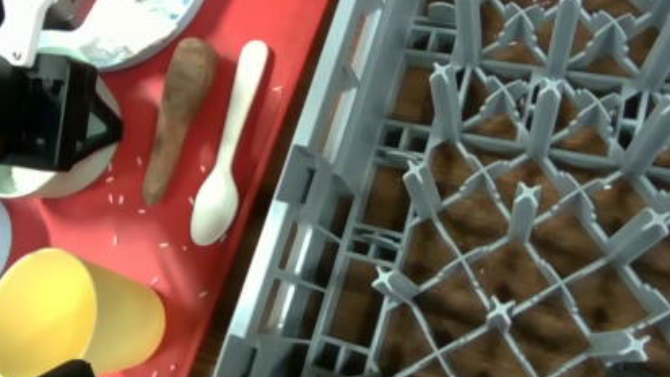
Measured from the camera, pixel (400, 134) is 351 mm away.
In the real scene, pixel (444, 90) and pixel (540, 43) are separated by 116 mm, point to point.
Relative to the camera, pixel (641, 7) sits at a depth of 331 mm.
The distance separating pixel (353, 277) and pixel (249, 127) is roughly 135 mm.
